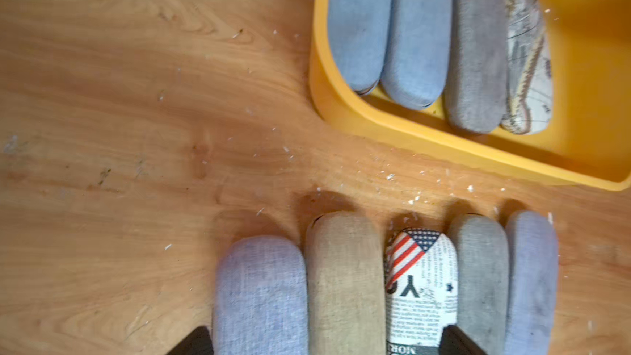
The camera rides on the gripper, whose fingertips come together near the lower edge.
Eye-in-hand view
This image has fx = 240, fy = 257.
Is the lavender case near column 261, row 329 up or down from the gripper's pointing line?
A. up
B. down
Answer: B
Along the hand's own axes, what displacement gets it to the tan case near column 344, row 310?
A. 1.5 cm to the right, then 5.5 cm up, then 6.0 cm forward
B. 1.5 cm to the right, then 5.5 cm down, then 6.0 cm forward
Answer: B
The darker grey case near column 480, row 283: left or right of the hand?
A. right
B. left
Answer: A
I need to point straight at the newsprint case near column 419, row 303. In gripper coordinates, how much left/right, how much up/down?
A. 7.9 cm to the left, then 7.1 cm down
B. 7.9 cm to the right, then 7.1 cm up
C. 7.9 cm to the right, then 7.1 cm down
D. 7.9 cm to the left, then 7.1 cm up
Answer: C
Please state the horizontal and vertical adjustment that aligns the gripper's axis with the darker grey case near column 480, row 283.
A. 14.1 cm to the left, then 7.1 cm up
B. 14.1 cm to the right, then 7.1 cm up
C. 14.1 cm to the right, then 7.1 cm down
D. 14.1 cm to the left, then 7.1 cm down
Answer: C
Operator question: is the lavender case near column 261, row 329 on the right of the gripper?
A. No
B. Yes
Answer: A
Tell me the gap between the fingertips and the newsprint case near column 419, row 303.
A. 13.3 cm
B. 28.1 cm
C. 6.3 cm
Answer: A
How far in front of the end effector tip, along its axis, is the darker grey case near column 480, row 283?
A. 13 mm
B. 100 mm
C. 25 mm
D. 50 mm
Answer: B
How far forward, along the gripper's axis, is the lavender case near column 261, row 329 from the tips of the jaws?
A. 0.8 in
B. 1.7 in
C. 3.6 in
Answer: B
